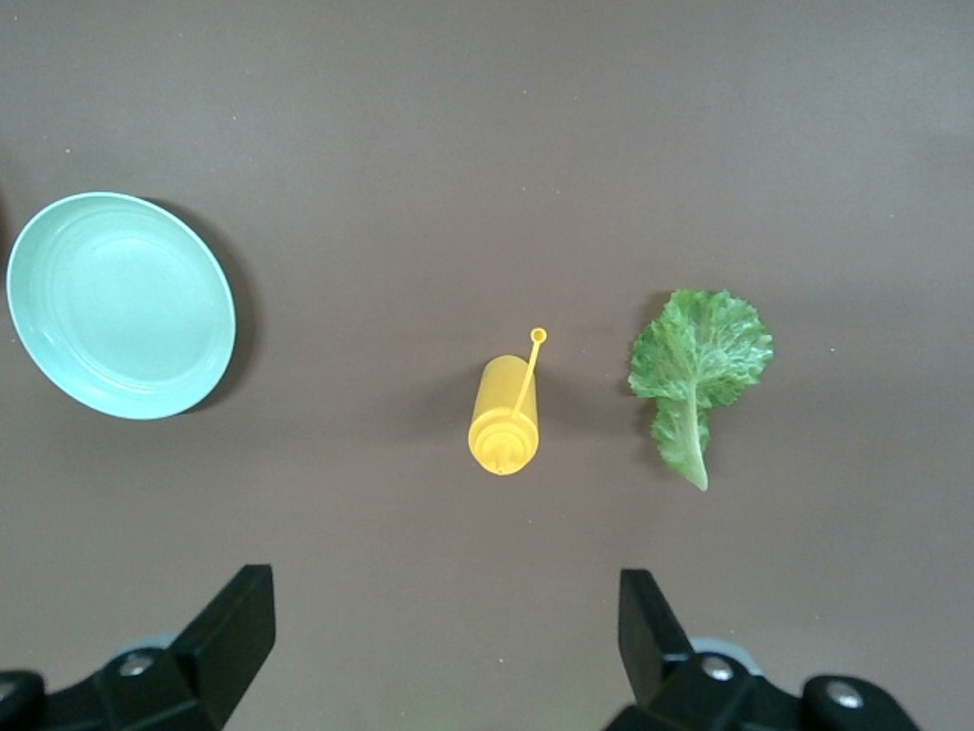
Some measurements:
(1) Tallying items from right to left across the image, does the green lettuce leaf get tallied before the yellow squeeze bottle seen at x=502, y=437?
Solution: yes
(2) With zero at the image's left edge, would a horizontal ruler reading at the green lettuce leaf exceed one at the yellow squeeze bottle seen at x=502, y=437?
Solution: yes
